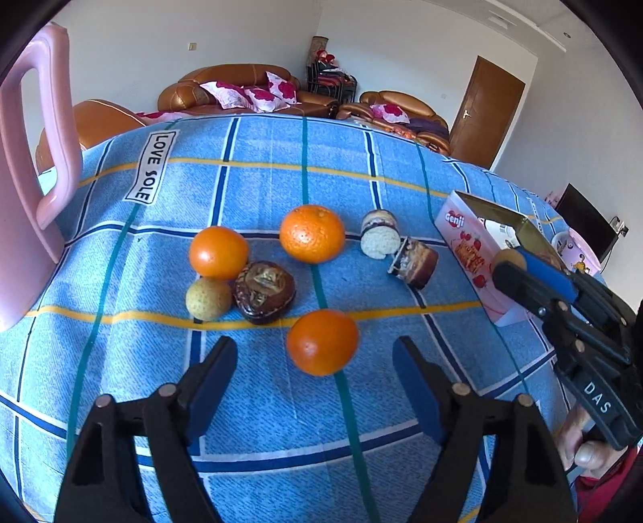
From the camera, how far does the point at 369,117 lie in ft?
8.559

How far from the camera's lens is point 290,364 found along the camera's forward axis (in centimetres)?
12.8

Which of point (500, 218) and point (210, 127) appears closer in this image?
point (210, 127)

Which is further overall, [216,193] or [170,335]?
[216,193]

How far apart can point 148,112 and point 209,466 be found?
2.489m

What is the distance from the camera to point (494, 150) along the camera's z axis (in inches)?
112.96

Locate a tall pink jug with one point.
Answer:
(28, 193)

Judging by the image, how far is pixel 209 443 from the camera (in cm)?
8.7

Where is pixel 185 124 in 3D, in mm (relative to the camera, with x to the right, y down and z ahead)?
(-144, -168, 208)

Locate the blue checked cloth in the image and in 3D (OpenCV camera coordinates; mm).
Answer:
[261,177], at (-49, -91, 214)

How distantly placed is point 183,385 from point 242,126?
252 millimetres

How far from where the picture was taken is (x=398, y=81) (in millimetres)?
2801

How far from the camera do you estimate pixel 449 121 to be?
9.570 feet

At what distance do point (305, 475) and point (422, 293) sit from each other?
15.1 cm

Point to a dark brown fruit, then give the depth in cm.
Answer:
(264, 291), 13.4 cm

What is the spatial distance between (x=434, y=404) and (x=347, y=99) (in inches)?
161.91

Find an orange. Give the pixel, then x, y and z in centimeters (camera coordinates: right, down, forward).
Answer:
(322,341), at (0.4, 3.1, 11.1)

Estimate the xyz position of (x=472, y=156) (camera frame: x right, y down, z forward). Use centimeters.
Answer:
(264.0, -198.3, 314.5)

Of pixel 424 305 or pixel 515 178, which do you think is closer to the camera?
pixel 424 305

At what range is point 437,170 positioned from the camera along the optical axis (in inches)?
10.97

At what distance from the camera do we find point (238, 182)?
20.6 centimetres

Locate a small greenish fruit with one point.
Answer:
[208, 299]
